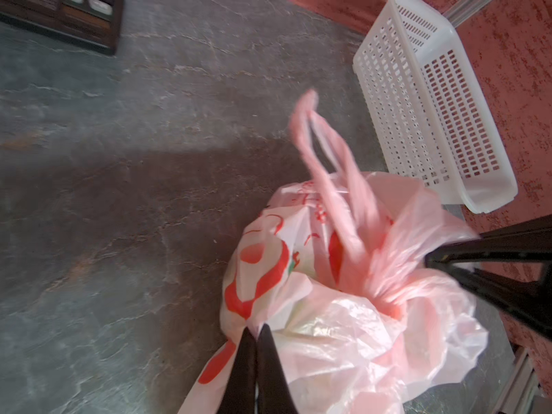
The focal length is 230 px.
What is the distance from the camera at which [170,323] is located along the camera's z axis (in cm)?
18.9

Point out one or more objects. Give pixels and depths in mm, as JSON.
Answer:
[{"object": "white perforated basket", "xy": [430, 107], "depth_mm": 338}, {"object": "knot", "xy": [390, 301], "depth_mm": 144}]

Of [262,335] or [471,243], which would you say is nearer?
[262,335]

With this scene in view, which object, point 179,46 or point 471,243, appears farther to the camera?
point 179,46

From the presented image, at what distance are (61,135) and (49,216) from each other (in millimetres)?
64

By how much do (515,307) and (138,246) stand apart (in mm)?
264

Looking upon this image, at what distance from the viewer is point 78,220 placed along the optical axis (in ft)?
0.554

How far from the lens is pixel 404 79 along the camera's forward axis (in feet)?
1.210

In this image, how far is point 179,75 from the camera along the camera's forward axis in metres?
0.249

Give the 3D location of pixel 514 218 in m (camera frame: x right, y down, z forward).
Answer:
(0.528, 0.024, 0.567)

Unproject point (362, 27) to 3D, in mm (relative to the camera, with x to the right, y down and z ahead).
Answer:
(189, -372, 532)

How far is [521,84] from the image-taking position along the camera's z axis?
0.536 meters

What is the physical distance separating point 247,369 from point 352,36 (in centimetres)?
59.3

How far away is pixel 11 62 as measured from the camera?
0.547 feet

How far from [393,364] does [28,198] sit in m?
0.259

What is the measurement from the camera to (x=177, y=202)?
21.6 centimetres

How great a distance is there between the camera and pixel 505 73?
1.805 ft

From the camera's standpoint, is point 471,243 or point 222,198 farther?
point 222,198
